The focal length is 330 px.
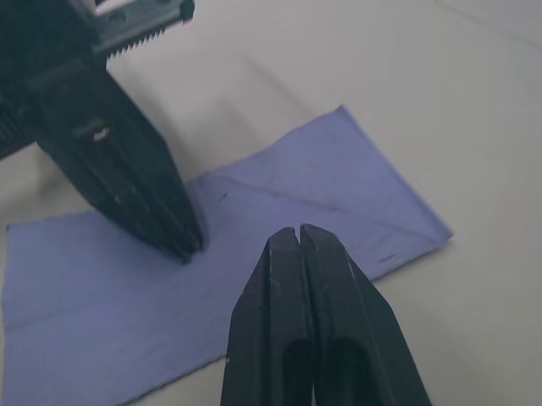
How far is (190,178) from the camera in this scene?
135mm

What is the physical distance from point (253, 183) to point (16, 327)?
0.091 meters

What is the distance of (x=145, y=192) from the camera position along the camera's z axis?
10.7 cm

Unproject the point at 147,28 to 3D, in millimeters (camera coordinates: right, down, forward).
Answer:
(-43, -59, 113)

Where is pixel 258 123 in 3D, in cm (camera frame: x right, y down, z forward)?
(-0.6, -3.6, 15.3)

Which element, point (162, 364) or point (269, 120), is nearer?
point (162, 364)

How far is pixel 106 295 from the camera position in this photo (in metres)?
0.110

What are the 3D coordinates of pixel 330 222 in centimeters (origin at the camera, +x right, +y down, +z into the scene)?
(2.1, 0.7, 11.5)

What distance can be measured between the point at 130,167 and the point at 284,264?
6.5 centimetres

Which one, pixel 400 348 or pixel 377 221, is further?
pixel 377 221

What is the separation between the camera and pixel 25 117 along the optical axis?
0.341 feet

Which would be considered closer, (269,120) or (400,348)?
(400,348)

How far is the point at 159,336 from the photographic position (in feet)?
0.329

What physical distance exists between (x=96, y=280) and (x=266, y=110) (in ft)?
0.334

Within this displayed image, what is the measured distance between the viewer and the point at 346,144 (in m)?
0.136

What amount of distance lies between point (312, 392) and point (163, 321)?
0.058 metres

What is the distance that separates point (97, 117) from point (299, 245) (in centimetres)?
7.9

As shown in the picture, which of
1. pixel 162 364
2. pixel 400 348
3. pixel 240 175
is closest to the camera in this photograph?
pixel 400 348

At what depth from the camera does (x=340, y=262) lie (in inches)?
2.81

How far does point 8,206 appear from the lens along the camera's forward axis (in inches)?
5.27

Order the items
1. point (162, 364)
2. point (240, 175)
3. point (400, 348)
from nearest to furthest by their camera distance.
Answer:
point (400, 348)
point (162, 364)
point (240, 175)

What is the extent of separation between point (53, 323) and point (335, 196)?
0.102 m

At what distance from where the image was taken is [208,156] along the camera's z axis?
0.143 meters
